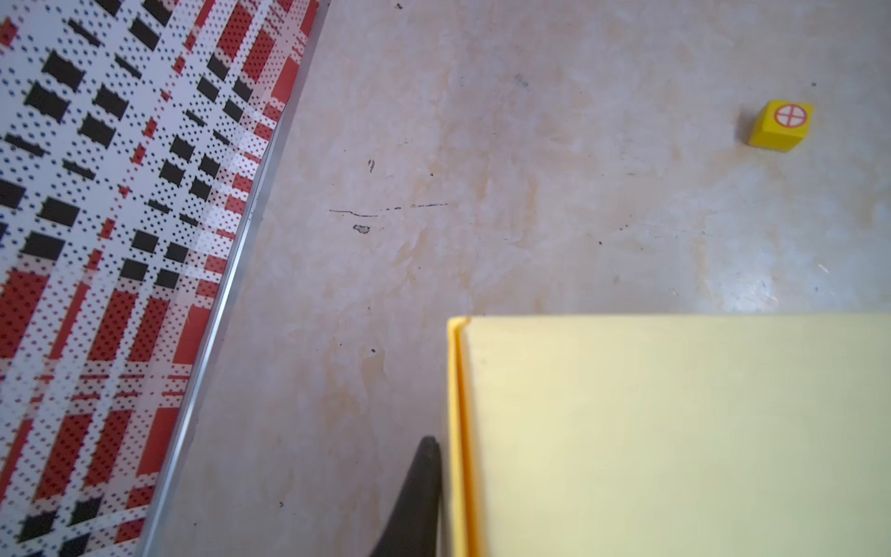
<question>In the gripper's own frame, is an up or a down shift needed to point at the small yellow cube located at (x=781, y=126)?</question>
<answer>Move up.</answer>
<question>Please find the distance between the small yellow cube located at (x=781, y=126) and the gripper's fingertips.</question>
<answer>13.7 in in a straight line.</answer>
